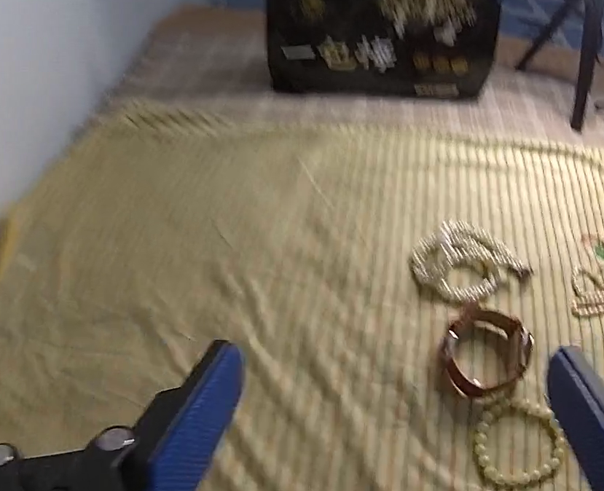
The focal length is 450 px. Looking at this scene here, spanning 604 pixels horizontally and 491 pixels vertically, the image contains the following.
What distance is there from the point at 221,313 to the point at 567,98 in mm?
474

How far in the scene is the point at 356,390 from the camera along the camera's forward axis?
267 mm

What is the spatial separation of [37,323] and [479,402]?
319mm

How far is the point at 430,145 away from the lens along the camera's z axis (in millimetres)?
401

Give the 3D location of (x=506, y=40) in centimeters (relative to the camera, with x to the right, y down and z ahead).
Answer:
(28.5, -30.0, 55.4)

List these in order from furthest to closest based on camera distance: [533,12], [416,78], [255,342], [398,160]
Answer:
1. [533,12]
2. [416,78]
3. [398,160]
4. [255,342]

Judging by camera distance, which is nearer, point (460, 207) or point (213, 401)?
point (213, 401)

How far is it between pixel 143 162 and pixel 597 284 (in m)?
0.41

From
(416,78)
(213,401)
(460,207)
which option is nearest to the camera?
(213,401)

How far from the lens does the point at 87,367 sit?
27.9 cm

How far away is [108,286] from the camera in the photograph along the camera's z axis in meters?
0.32

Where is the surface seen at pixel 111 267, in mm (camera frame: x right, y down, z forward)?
(-148, 18, 325)

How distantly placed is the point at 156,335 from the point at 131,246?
0.263 feet

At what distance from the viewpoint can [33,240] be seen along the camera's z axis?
339 mm

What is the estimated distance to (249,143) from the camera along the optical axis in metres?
0.41

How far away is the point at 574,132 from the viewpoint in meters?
0.42

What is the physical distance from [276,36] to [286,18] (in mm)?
21

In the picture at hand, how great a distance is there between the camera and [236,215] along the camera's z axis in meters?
0.35

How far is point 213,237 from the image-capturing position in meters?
0.34

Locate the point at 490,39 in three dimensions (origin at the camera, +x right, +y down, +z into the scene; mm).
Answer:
(188, -215, 400)

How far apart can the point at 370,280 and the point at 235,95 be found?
0.870 ft

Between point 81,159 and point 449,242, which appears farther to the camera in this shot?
point 81,159

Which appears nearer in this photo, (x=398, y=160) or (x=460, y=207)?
(x=460, y=207)
